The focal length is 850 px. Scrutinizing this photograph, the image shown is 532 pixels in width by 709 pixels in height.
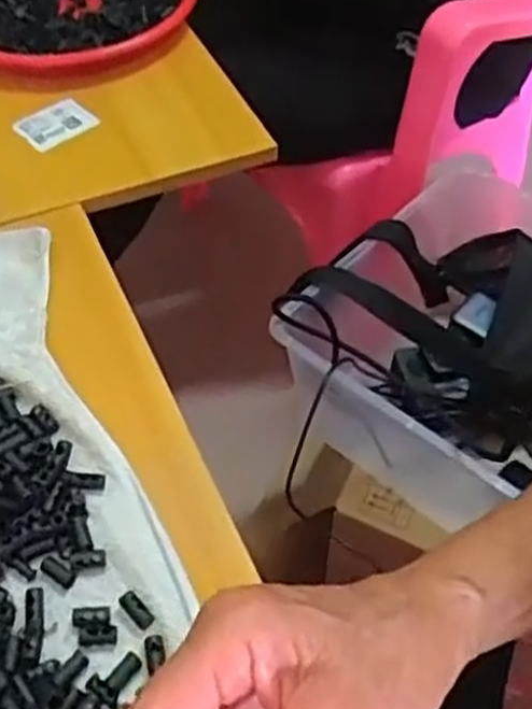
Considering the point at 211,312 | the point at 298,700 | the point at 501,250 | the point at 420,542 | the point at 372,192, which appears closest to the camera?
the point at 298,700

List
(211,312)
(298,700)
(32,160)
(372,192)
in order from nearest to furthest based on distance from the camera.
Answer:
(298,700) → (32,160) → (372,192) → (211,312)

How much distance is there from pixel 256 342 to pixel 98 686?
743 mm

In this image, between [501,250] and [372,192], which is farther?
[372,192]

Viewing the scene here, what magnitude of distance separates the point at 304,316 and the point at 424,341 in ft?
0.395

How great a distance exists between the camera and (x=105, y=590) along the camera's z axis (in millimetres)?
433

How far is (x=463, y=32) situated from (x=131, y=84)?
33.3 cm

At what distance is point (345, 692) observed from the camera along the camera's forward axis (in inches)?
10.93

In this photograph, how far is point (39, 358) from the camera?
523mm

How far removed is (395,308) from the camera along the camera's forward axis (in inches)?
29.78

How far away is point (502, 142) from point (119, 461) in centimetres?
76.9

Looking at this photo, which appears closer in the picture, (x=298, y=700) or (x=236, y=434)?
(x=298, y=700)

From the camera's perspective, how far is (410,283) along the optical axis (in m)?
0.874

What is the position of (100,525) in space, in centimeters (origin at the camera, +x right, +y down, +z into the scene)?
(-8.8, 9.0, 45.2)

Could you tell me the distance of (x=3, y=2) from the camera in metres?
0.762

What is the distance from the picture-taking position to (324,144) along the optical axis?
3.946 ft

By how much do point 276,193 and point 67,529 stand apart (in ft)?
2.013

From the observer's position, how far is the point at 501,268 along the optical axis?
878 millimetres

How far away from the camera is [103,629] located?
417 mm

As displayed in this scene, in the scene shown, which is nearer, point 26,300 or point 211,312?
point 26,300

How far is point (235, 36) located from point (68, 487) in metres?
0.752

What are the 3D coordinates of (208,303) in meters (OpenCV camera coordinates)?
(-0.074, -0.066, 1.085)

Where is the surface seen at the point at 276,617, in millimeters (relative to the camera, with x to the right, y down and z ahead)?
(3, 86, 288)
